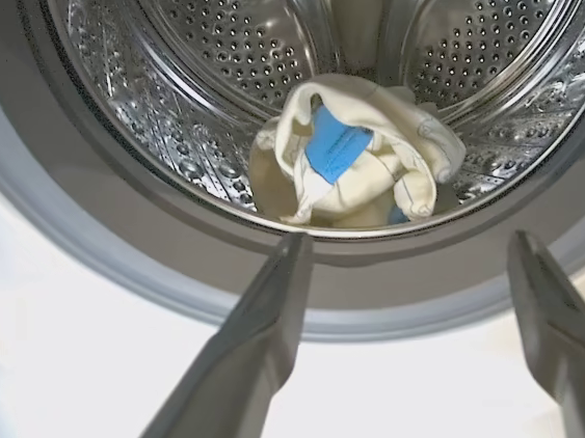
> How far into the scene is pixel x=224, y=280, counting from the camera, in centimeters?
30.4
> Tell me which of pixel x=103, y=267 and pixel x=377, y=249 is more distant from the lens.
pixel x=377, y=249
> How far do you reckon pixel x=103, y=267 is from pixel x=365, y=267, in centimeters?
14.3
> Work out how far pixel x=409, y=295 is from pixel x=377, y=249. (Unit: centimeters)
5.5
